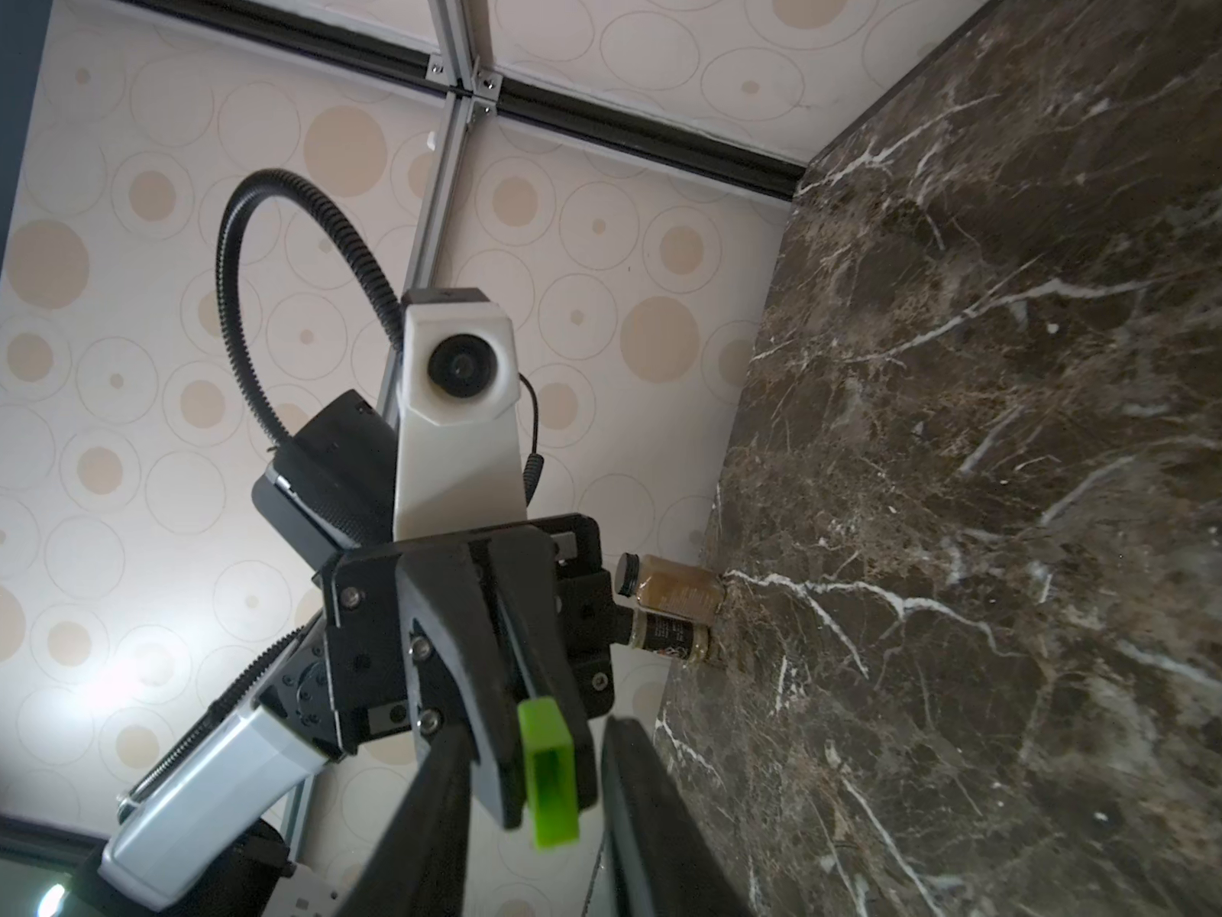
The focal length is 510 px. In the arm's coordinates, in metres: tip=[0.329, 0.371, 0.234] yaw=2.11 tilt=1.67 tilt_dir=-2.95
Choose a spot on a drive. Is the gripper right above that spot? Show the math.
Drive: pixel (548, 782)
Spot straight below the gripper: (542, 748)
Offset right in the picture ≈ -0.005 m
Offset up in the picture ≈ -0.002 m
Picture right, in the arm's axes = (cos(yaw), sin(yaw)) = (cos(2.11), sin(2.11)) = (-0.513, 0.858)
Picture up, in the arm's axes = (-sin(yaw), cos(yaw)) = (-0.858, -0.513)
Move = offset right * picture right + offset up * picture up = -0.005 * (-0.513, 0.858) + (-0.002) * (-0.858, -0.513) = (0.004, -0.003) m
New position = tip + move = (0.329, 0.371) + (0.004, -0.003) = (0.333, 0.368) m
Distance to move = sqrt(0.004^2 + (-0.003)^2) = 0.005 m
Lined up (within 0.02 m)? 0.005 < 0.02, so yes
